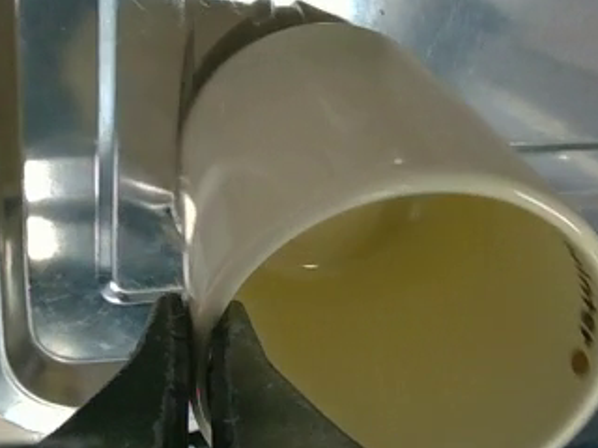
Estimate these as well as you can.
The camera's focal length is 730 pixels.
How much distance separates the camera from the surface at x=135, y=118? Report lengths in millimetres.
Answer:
Maybe 200mm.
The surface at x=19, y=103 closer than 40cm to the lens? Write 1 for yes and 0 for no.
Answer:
1
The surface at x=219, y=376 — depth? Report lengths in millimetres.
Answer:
Around 103mm.
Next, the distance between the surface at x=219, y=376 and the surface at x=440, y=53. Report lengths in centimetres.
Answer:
~15.9cm
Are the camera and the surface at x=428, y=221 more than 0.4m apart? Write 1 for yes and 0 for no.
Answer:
0
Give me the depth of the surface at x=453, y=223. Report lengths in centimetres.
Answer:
Roughly 19.2cm.
